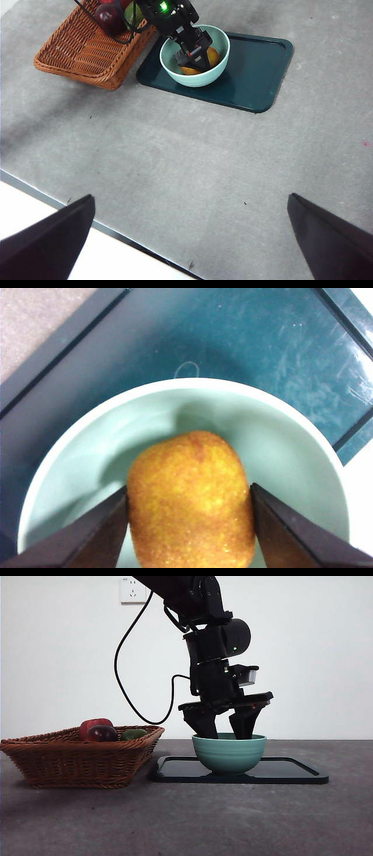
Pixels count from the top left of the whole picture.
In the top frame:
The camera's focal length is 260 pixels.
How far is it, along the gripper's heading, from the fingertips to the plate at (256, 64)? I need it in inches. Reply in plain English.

The plate at (256, 64) lies ahead of the gripper tips, along the gripper axis, by 15.0 inches.

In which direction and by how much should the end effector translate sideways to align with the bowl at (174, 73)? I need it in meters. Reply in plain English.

The sideways correction needed to align the end effector with the bowl at (174, 73) is 0.029 meters left.

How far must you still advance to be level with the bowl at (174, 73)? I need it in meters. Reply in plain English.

Counting only the direction the gripper points, the bowl at (174, 73) is ahead of the jaw tips by 0.360 meters.

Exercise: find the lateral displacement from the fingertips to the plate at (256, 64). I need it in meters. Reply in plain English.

In the left-right direction, the plate at (256, 64) is displaced from the claw by 0.117 meters right.

